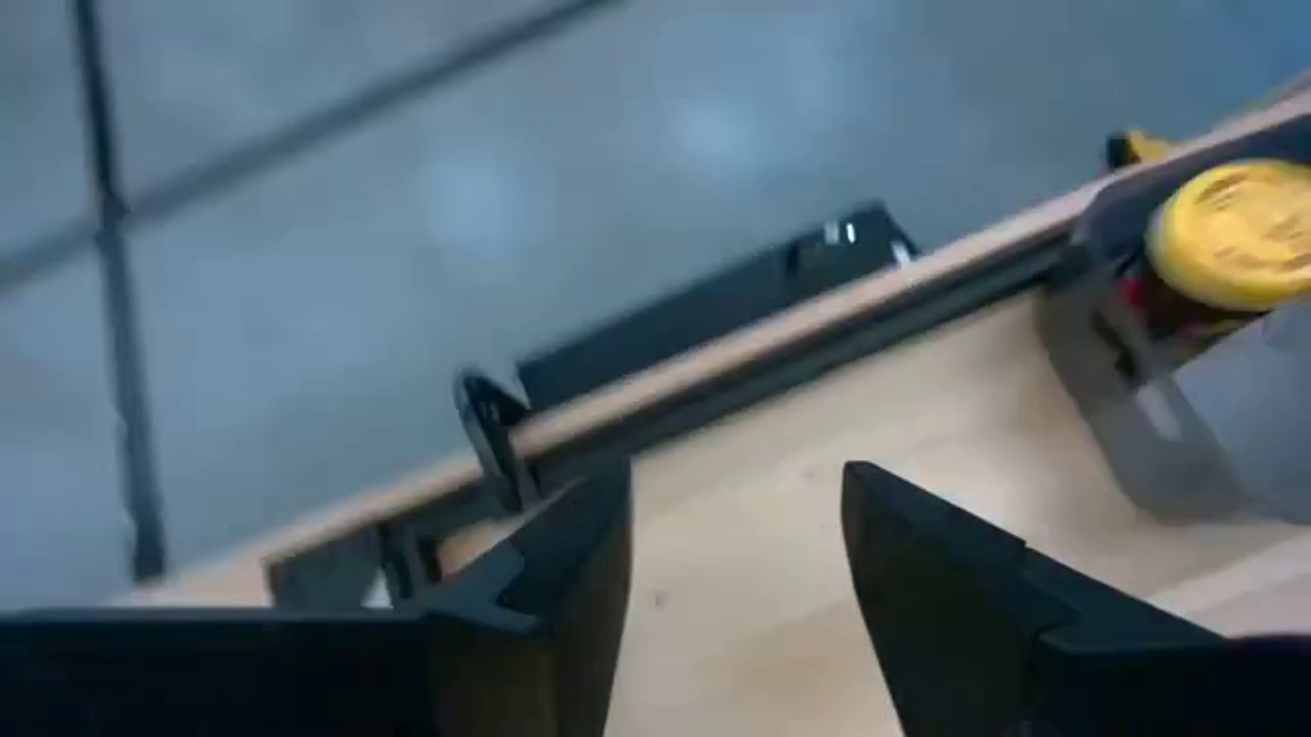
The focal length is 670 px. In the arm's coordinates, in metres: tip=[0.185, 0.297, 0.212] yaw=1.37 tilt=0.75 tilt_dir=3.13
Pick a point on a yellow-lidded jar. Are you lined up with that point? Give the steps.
Yellow-lidded jar: at (1236, 232)
Spot straight below the gripper: (767, 586)
Error right in the picture ≈ 0.158 m
Error up in the picture ≈ 0.096 m
Picture right, in the arm's axes = (cos(yaw), sin(yaw)) = (cos(1.37), sin(1.37)) = (0.199, 0.980)
Picture up, in the arm's axes = (-sin(yaw), cos(yaw)) = (-0.980, 0.199)
Move = error right × picture right + error up × picture up = 0.158 × (0.199, 0.980) + 0.096 × (-0.980, 0.199) = (-0.063, 0.174) m
Target = tip + move = (0.185, 0.297) + (-0.063, 0.174) = (0.122, 0.471) m
Distance to move = √((-0.063)² + 0.174²) = 0.185 m
Lined up (within 0.02 m)? 0.185 ≥ 0.02, so no
